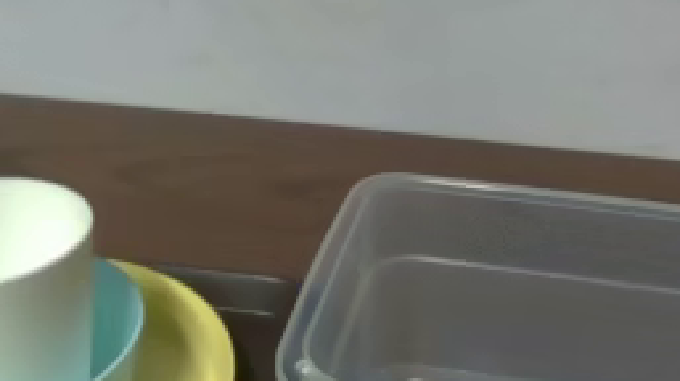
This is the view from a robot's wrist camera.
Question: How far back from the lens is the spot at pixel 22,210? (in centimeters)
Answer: roughly 32.5 cm

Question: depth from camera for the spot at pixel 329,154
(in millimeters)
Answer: roughly 588 mm

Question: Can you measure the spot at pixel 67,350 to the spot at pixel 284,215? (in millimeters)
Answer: roughly 222 mm

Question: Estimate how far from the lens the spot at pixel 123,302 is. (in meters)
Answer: roughly 0.335 m

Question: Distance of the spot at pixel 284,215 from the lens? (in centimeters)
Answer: roughly 51.1 cm

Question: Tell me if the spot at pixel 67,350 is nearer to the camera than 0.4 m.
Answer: yes

